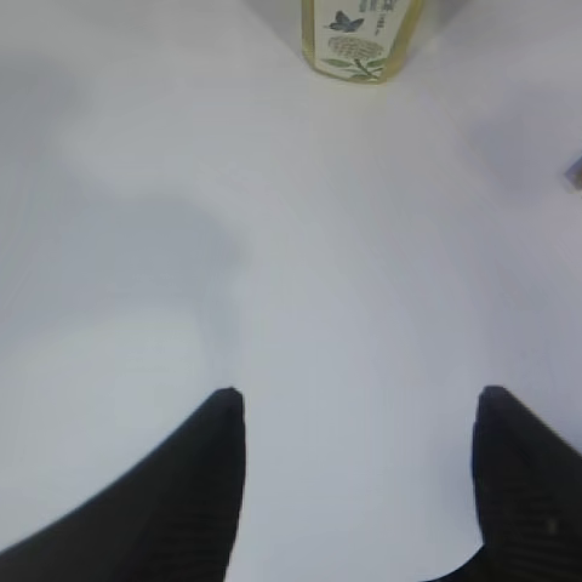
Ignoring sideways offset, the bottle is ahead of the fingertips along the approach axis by 0.208 meters.
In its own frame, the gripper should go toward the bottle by 0.000 meters left and 0.074 meters up.
